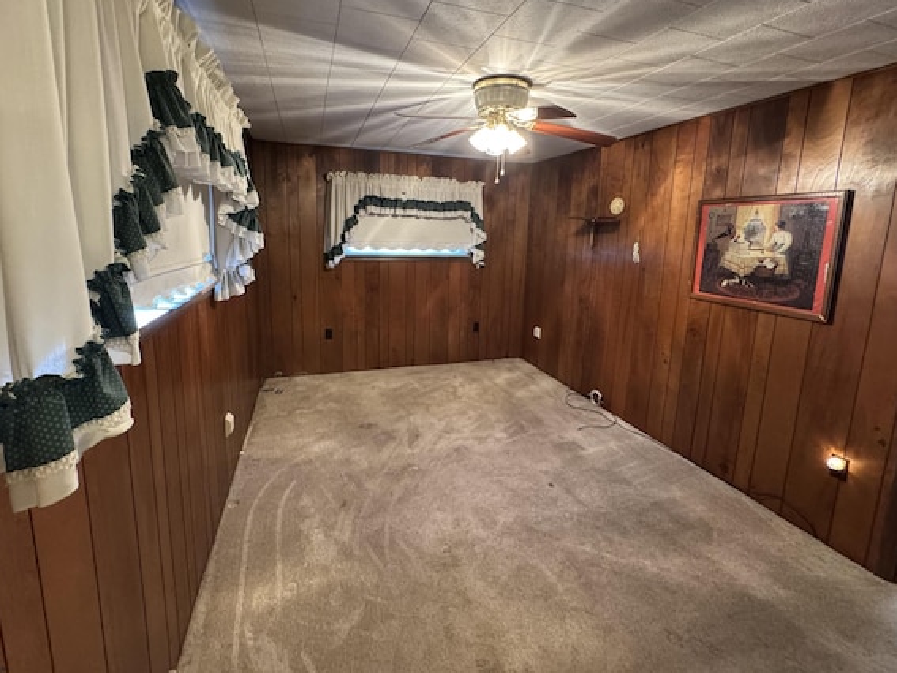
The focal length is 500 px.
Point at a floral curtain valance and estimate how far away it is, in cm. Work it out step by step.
Pixel: (412, 211)
Endpoints: (328, 211), (481, 217)
Apparent size = √((481 − 328)² + (217 − 211)²) = 153 px
Real size ≈ 133.0 cm
Distance = focal length × real size ÷ apparent size = 500 × 133.0 ÷ 153 = 434.6 cm
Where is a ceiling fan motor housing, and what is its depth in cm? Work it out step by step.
Pixel: (500, 94)
Endpoints: (475, 98), (530, 87)
Apparent size = √((530 − 475)² + (98 − 87)²) = 56 px
Real size ≈ 27.3 cm
Distance = focal length × real size ÷ apparent size = 500 × 27.3 ÷ 56 = 243.8 cm
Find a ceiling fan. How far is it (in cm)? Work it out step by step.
Pixel: (511, 119)
Endpoints: (399, 111), (614, 138)
Apparent size = √((614 − 399)² + (138 − 111)²) = 217 px
Real size ≈ 107.0 cm
Distance = focal length × real size ÷ apparent size = 500 × 107.0 ÷ 217 = 246.5 cm
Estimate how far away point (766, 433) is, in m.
2.66
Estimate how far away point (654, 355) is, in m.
3.33
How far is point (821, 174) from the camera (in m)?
2.43
